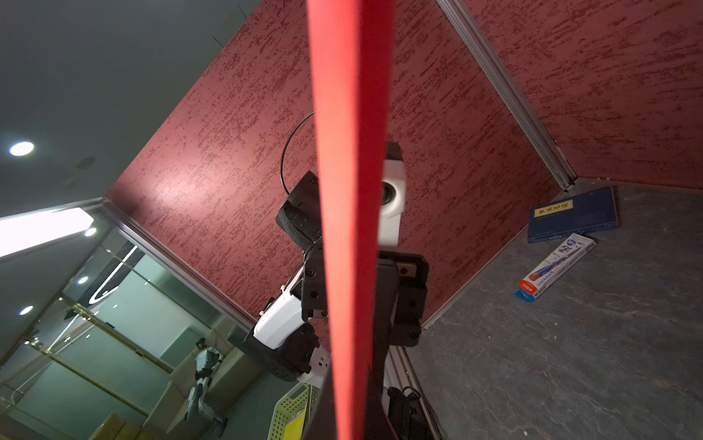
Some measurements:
What's the distance from my viewpoint to the packaged pen seen at column 555, row 266? 59 centimetres
How much is the distance from the packaged pen seen at column 555, row 266 to the surface at column 562, row 209? 19 centimetres
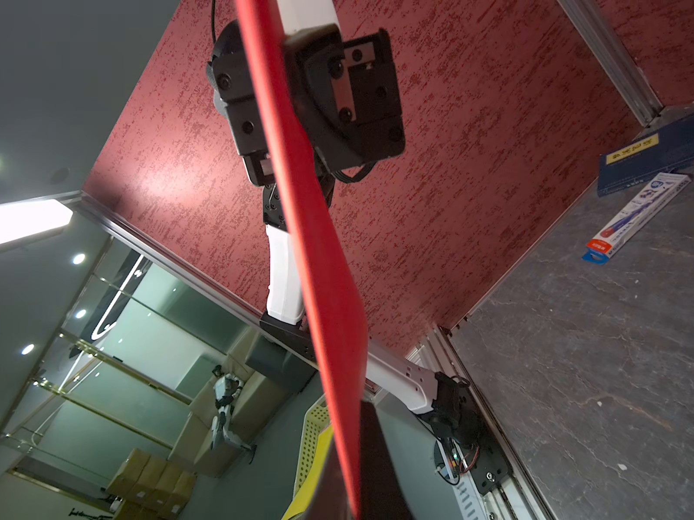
What's the distance from my viewpoint to the paper seen at column 305, row 225? 7 centimetres
How much is the distance from the paper seen at column 305, row 225 to the surface at column 691, row 199? 75 centimetres
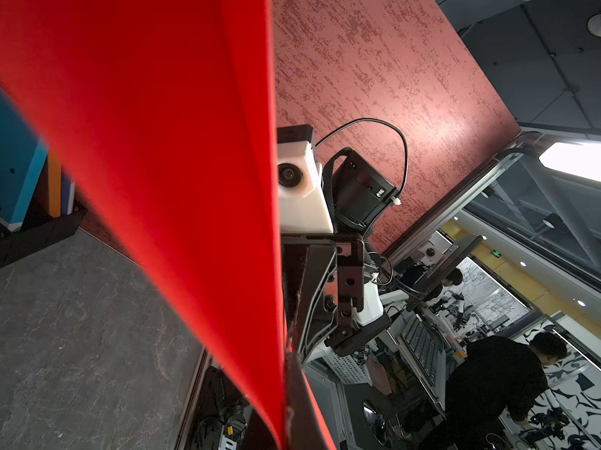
What's the distance from my viewpoint to the surface at column 210, row 373? 64 centimetres
How much is the distance from the surface at column 289, row 92 to the surface at column 210, row 373? 69 centimetres
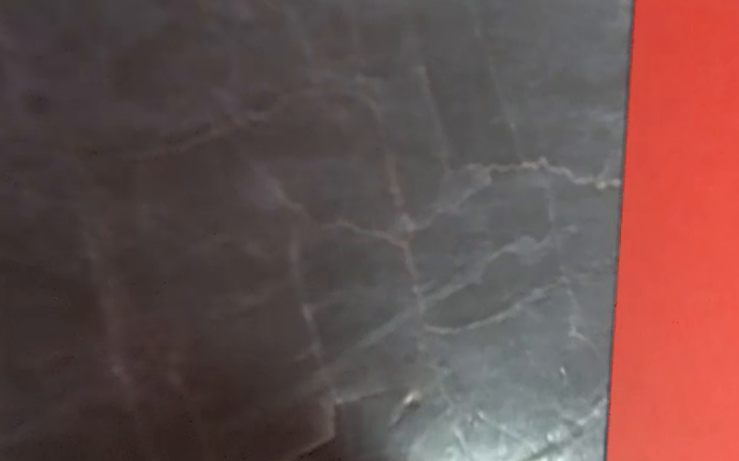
What's the distance from my viewpoint to the surface at column 260, row 321? 8 centimetres
